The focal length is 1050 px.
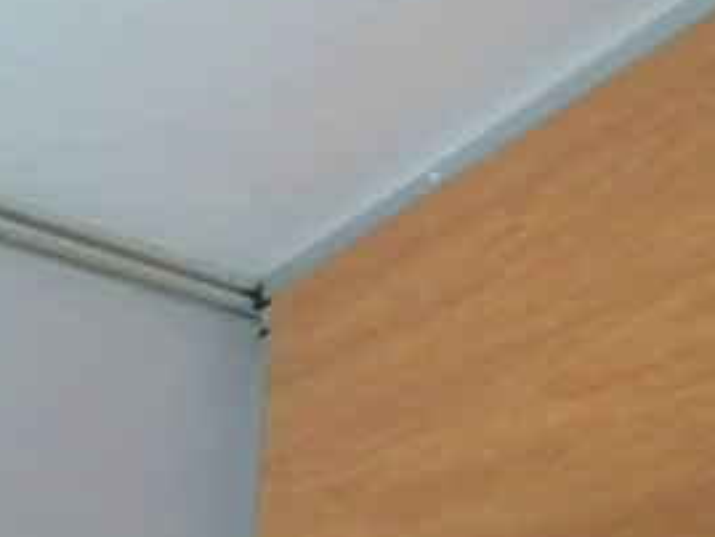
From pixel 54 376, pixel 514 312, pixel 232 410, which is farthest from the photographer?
pixel 232 410

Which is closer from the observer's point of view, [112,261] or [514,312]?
[514,312]

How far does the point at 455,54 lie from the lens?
2.239ft

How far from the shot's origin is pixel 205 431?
0.925 meters

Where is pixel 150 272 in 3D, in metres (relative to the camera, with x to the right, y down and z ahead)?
(-0.174, 0.005, 0.937)

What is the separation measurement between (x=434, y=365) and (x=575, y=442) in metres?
0.155

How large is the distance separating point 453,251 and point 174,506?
33.8 centimetres

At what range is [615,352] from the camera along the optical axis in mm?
566

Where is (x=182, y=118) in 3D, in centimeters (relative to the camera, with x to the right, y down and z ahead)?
(-11.8, -10.2, 75.9)

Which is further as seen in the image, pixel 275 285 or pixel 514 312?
pixel 275 285

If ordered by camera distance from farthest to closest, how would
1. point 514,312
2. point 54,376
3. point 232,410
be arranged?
1. point 232,410
2. point 54,376
3. point 514,312

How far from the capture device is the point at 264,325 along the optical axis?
98.4 centimetres

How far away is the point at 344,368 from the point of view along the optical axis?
80.0cm

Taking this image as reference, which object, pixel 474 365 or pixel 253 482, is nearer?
pixel 474 365

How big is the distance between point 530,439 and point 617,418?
69mm

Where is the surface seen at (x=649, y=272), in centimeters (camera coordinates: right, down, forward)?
(16.2, 0.2, 56.4)

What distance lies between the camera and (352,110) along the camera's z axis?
74.2cm

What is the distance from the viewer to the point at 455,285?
71.2 centimetres

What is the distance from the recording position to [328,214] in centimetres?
87.1

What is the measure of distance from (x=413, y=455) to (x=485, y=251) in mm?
144

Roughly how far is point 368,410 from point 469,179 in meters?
0.180

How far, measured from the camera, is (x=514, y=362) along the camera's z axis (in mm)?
636

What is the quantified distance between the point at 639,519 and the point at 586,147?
0.241m
